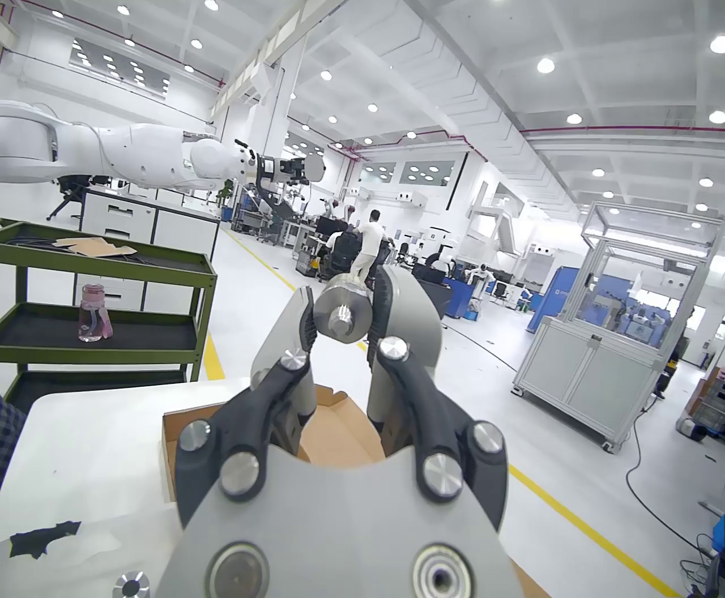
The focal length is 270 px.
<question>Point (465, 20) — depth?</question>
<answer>The depth is 105.1 inches.</answer>
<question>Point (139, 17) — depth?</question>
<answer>The depth is 164.9 inches.</answer>
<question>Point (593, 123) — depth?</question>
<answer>The depth is 132.3 inches.</answer>
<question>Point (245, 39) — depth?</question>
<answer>The depth is 166.0 inches.</answer>
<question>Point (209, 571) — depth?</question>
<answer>The depth is 1.7 inches.</answer>
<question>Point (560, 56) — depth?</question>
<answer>The depth is 102.9 inches.</answer>
